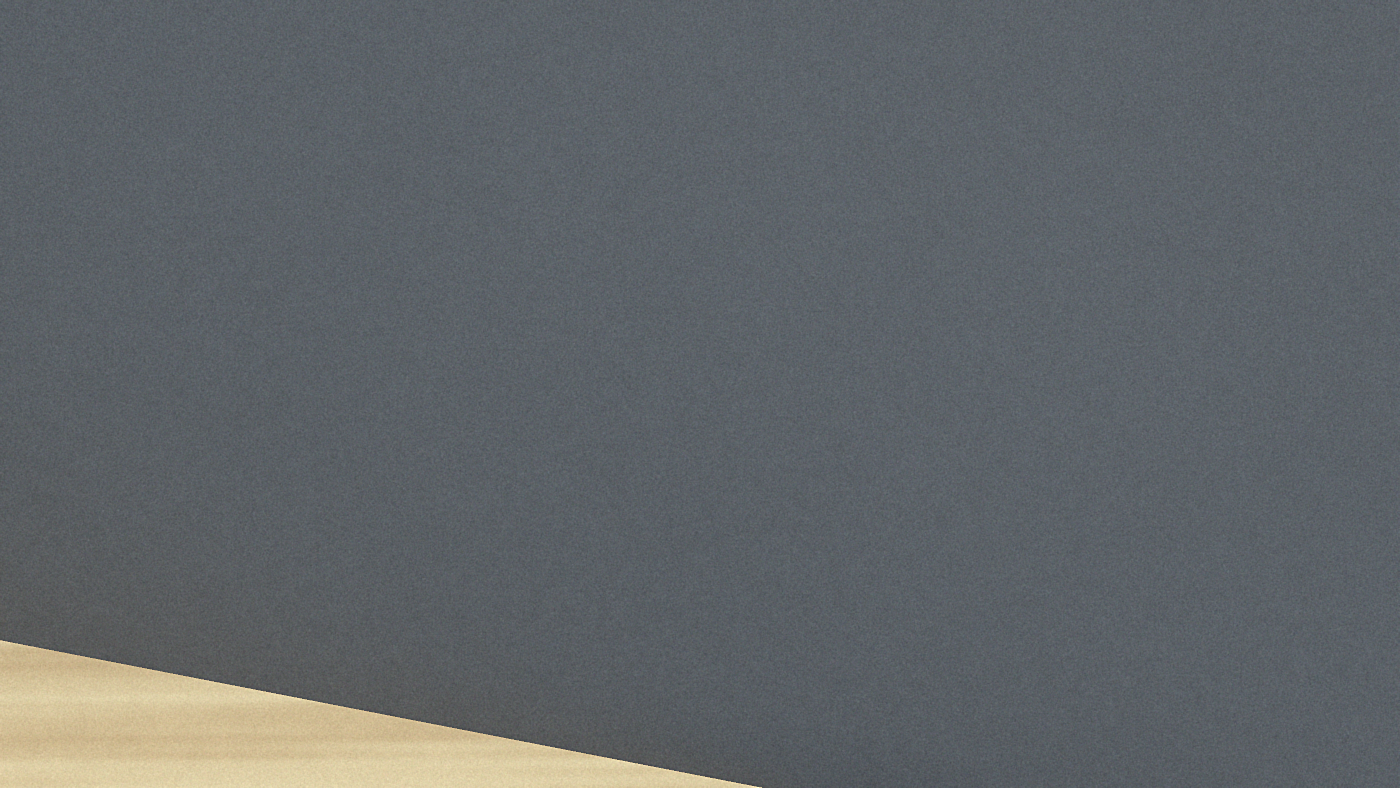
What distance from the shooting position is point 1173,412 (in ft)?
0.89

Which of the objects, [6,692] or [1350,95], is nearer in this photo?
[1350,95]

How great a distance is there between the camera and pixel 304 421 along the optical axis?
12.15 inches

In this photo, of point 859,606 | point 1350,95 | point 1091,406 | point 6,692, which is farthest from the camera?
point 6,692

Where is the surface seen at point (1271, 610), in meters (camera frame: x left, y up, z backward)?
(-0.065, -0.025, -0.282)

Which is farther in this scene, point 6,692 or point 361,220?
point 6,692

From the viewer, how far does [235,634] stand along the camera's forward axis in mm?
333

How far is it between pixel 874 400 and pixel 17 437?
0.385 ft

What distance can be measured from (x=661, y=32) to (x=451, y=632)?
0.10m

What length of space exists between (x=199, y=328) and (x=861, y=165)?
90 millimetres

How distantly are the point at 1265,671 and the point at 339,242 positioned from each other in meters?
0.12

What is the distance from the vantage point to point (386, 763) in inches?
12.82

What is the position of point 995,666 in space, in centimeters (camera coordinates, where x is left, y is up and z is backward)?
(-3.6, -3.3, -29.9)

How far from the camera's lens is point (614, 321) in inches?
11.27

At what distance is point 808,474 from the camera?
291 millimetres

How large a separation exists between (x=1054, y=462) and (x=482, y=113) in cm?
7.5

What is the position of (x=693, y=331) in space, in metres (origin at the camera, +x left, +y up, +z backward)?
(0.001, 0.007, -0.284)

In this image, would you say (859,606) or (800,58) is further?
(859,606)

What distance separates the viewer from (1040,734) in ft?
0.99

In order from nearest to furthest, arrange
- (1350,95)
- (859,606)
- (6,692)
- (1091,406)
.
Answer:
(1350,95)
(1091,406)
(859,606)
(6,692)

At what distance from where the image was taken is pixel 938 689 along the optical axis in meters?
0.30

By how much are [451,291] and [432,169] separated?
1.6 cm

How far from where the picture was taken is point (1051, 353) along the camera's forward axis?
0.27m
